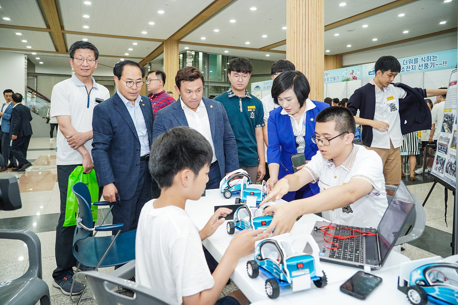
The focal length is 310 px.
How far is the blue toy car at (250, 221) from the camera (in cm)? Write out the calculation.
Opposite edges: (227, 223), (272, 217)
True size across the view ≈ 20.6 cm
Size in the image = √((272 - 227)² + (223 - 217)²) = 45 px
Depth = focal length · true size / size in the image = 310 · 20.6 / 45 = 141.9 cm
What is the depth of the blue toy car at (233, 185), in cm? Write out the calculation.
Opposite edges: (221, 193), (247, 172)
True size across the view ≈ 21.0 cm
Size in the image = √((247 - 221)² + (193 - 172)²) = 33 px
Depth = focal length · true size / size in the image = 310 · 21.0 / 33 = 197.3 cm
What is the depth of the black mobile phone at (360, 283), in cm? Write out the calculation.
Opposite edges: (340, 289), (381, 278)
True size across the view ≈ 13.0 cm
Size in the image = √((381 - 340)² + (289 - 278)²) = 42 px
Depth = focal length · true size / size in the image = 310 · 13.0 / 42 = 96.0 cm
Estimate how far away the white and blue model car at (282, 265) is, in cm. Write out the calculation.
Opposite edges: (247, 274), (319, 257)
True size across the view ≈ 21.8 cm
Size in the image = √((319 - 247)² + (274 - 257)²) = 74 px
Depth = focal length · true size / size in the image = 310 · 21.8 / 74 = 91.3 cm
